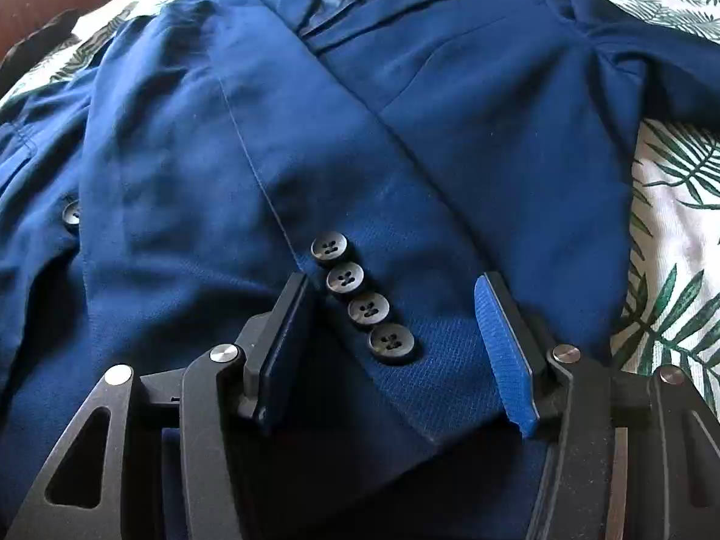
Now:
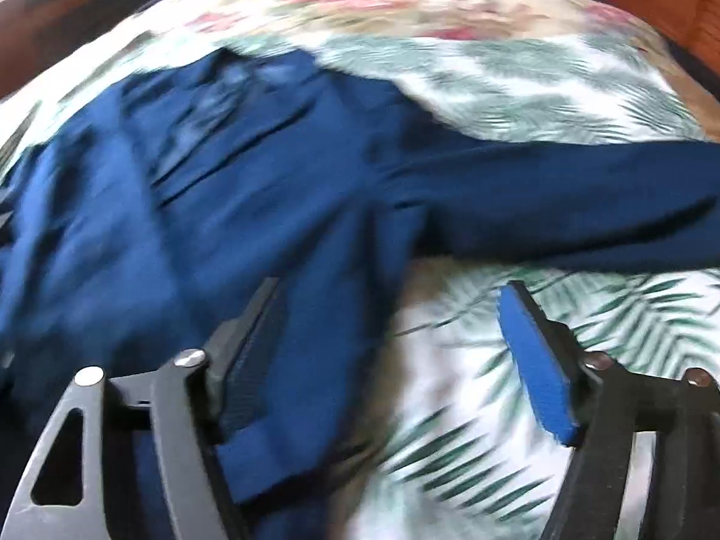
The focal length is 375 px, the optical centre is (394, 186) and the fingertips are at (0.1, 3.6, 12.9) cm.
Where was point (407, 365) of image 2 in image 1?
[659, 220]
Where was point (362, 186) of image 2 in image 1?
[573, 37]
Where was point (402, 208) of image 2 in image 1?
[625, 60]
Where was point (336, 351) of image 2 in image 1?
[595, 191]
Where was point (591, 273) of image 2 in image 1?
out of view
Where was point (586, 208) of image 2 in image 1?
out of view
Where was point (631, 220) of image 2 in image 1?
out of view
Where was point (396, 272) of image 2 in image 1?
[630, 121]
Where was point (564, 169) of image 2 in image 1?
out of view
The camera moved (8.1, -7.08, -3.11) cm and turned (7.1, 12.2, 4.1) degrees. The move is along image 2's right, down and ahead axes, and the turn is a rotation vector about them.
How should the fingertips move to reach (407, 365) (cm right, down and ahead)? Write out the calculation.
Same point in image 1: (659, 220)
Lens distortion: too large to triangulate
Depth by eye ≈ 18.6 cm
Right of the camera ≈ 0.7 cm
Down from the camera ≈ 9.7 cm
From the fingertips = (right, down, depth) - fingertips = (0.7, 9.7, 18.6) - (0.1, 3.6, 12.9) = (0.6, 6.1, 5.7) cm
Would the fingertips close on that exact spot? no
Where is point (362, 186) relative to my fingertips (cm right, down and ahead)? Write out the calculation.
Same point in image 1: (573, 37)
Lens distortion: too large to triangulate
Depth by eye ≈ 25.6 cm
Right of the camera = (x - centre x) · depth / focal length = (362 - 394) · 25.6 / 375 = -2.2 cm
Down from the camera = (y - centre y) · depth / focal length = (186 - 186) · 25.6 / 375 = 0.0 cm
From the fingertips = (right, down, depth) - fingertips = (-2.2, 0.0, 25.6) - (0.1, 3.6, 12.9) = (-2.3, -3.6, 12.7) cm
Would the fingertips close on that exact spot? no
